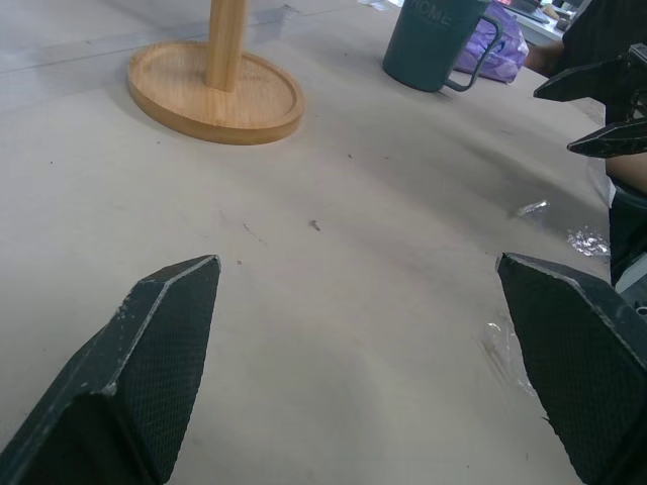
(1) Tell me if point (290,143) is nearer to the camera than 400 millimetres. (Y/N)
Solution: Y
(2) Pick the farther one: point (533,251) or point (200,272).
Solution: From the camera's viewpoint, the farther of point (533,251) and point (200,272) is point (533,251).
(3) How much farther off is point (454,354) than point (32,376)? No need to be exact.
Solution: Relative to the camera, point (454,354) is deeper than point (32,376) by 56 millimetres.
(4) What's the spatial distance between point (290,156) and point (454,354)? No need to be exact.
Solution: Going straight from point (290,156) to point (454,354) covers 151 millimetres.
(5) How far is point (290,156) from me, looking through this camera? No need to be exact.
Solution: Point (290,156) is at a depth of 252 millimetres.
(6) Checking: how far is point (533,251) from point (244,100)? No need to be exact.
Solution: A straight line from point (533,251) to point (244,100) would be 212 millimetres long.
